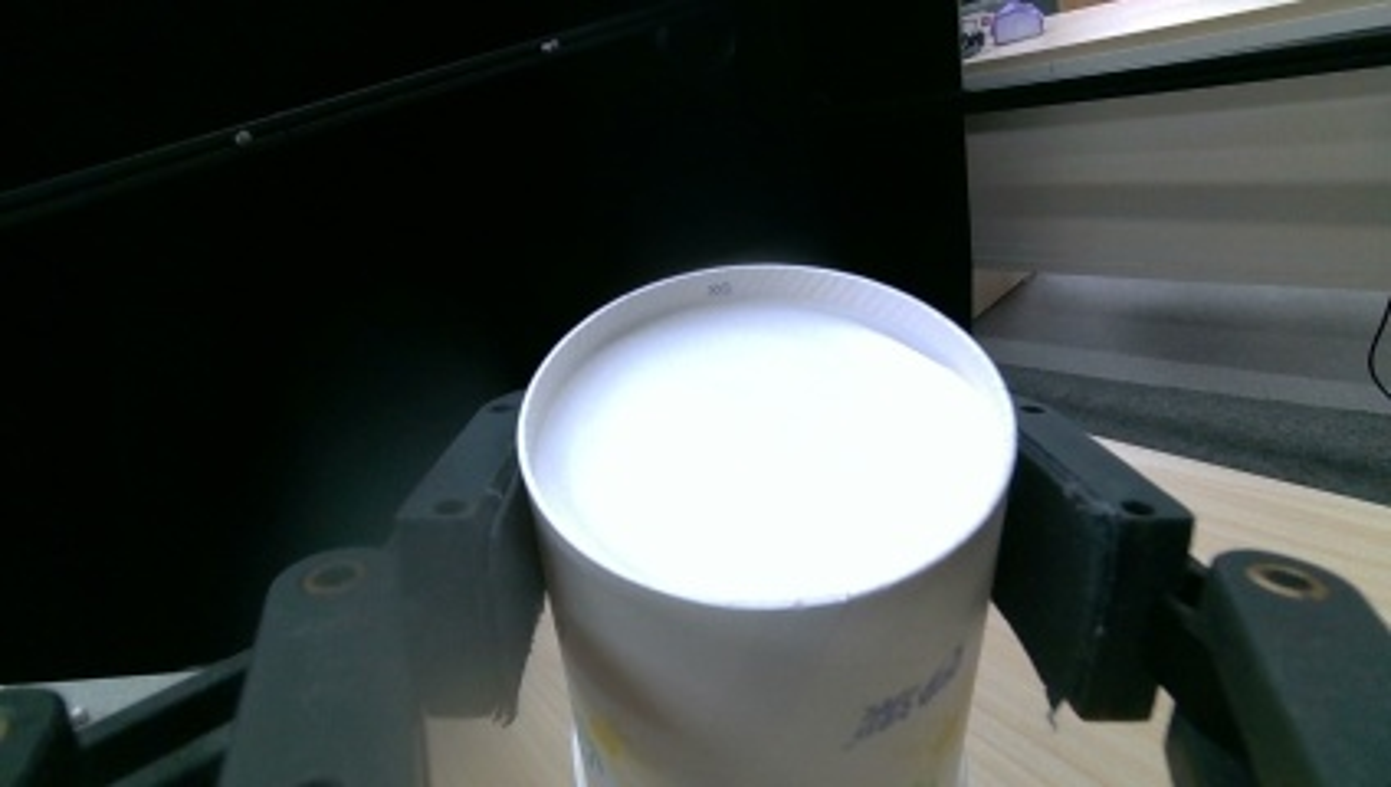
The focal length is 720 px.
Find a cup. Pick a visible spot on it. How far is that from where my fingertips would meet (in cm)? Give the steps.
Where the fingertips would meet: pixel (750, 434), depth ≈ 11.2 cm
Cup: pixel (772, 493), depth ≈ 7.7 cm
Forward = object depth − fingertip depth = 7.7 − 11.2 = -3.5 cm
Right of the fingertips ≈ 0.0 cm
Down from the fingertips ≈ 0.4 cm
Total distance = √(forward² + right² + down²) = √((-3.5)² + 0.0² + 0.4²) = 3.5 cm
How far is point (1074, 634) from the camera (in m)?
0.08
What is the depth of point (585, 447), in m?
0.08
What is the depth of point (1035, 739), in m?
0.32
